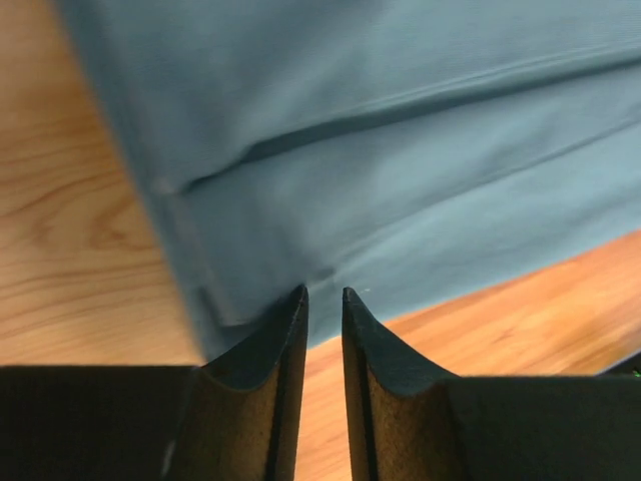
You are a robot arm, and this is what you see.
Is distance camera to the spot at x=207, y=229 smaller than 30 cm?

Yes.

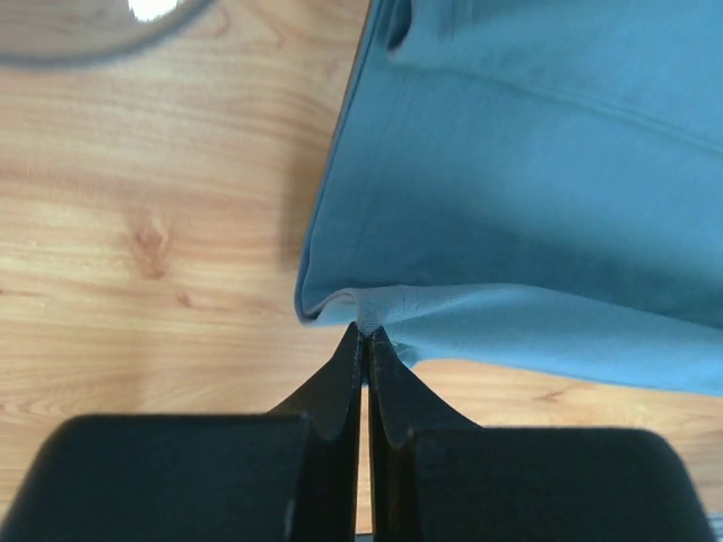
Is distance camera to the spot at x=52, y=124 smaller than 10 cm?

No.

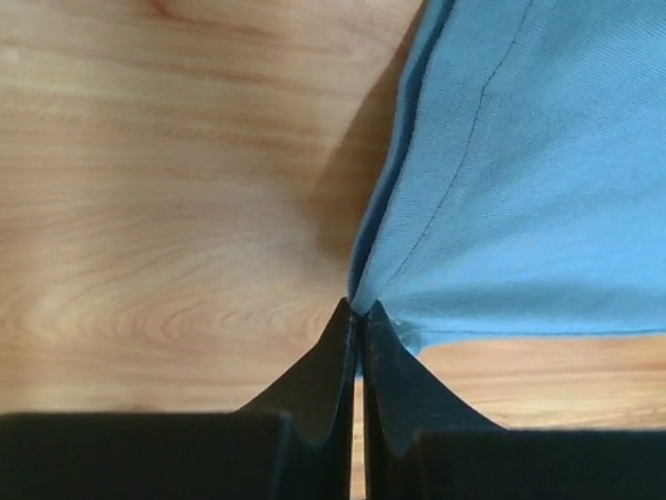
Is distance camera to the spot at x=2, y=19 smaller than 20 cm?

Yes.

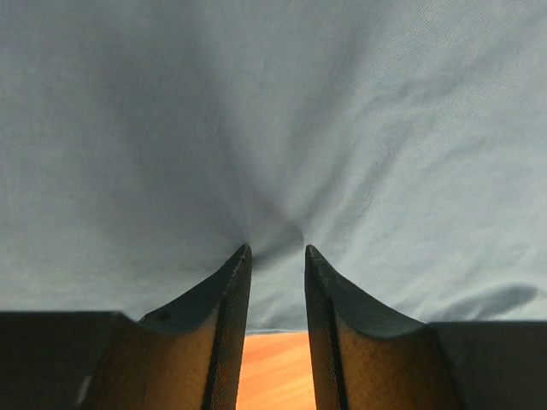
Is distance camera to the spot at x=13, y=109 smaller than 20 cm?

Yes.

